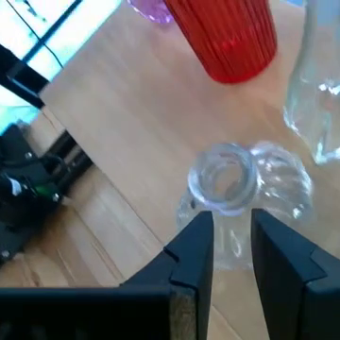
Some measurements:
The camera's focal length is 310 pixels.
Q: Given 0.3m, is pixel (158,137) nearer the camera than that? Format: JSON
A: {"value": true}
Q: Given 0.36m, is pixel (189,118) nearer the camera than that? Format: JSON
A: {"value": true}
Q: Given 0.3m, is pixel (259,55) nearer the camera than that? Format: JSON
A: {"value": true}
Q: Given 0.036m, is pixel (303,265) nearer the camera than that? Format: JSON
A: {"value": false}
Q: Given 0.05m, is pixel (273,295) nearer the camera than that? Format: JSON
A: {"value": false}
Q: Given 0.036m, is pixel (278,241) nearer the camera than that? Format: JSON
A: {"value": false}
